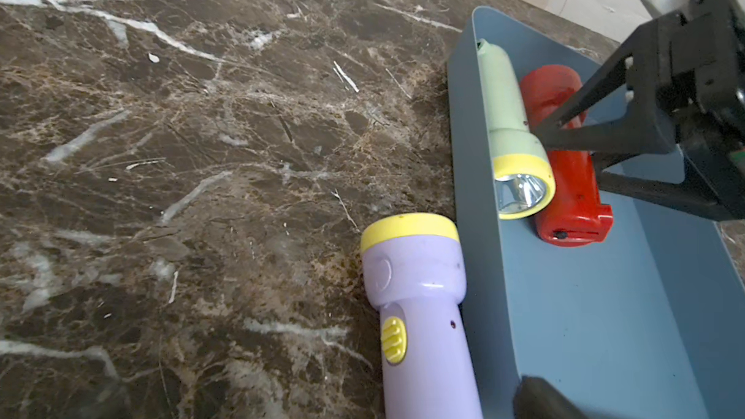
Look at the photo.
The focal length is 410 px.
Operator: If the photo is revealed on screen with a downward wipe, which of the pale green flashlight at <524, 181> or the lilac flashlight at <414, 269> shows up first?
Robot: the pale green flashlight
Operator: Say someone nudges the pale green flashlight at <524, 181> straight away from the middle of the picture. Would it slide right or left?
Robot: right
